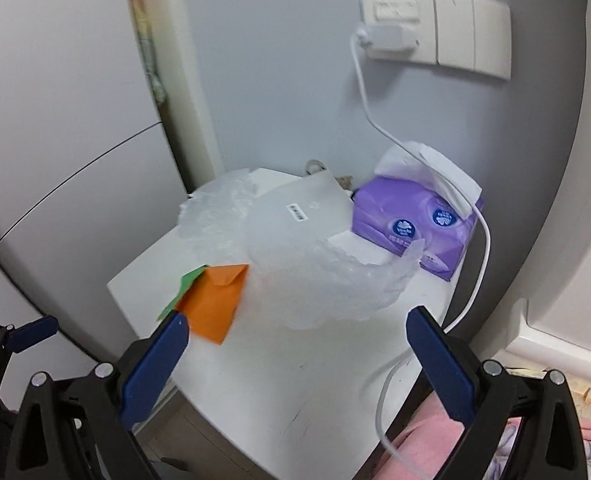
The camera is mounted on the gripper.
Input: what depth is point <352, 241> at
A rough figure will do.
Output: 32 centimetres
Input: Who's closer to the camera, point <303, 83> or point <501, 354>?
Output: point <501, 354>
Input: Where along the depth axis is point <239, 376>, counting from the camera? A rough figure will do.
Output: 21 centimetres
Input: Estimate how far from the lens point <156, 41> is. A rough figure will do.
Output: 37 centimetres
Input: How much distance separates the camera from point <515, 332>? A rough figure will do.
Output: 17 centimetres
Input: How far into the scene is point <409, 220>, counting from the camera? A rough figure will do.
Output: 25 centimetres
